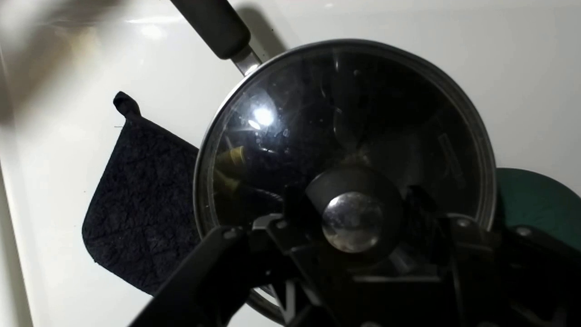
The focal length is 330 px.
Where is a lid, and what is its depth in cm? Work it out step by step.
Pixel: (347, 103)
Opposite edges: (205, 138), (485, 132)
Span in the image = sqrt((485 - 205)**2 + (138 - 132)**2) = 280 px
True span ~ 17.0 cm
Depth = focal length * true span / span in the image = 330 * 17.0 / 280 = 20.0 cm
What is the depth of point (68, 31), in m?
0.320
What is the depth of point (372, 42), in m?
0.196
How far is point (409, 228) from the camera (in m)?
0.158
